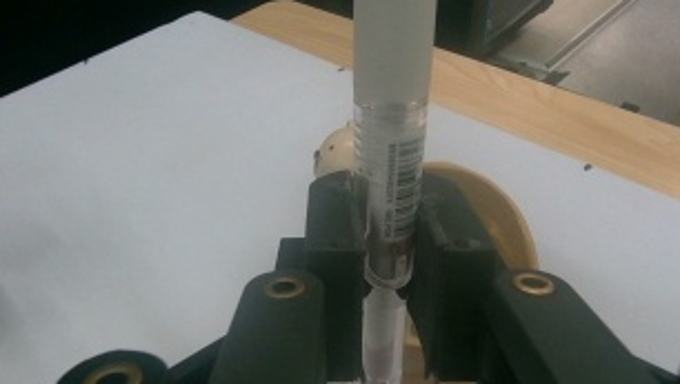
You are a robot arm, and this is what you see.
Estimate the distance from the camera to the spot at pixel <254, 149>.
About 32.7cm.

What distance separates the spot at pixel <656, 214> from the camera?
Maybe 25.5cm.

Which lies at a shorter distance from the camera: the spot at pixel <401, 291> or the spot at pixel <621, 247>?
It looks like the spot at pixel <401, 291> is nearer.

